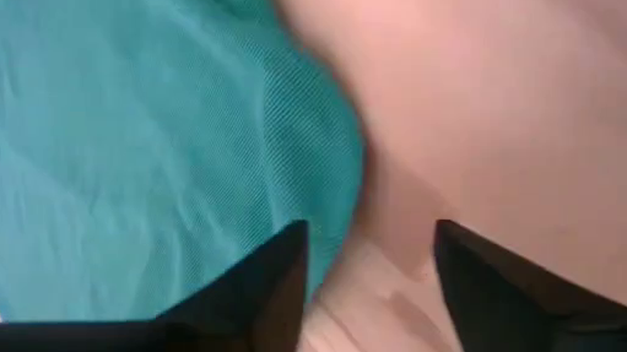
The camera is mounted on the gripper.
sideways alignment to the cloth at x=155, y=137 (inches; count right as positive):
-4.2
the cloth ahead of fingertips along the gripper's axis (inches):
4.1
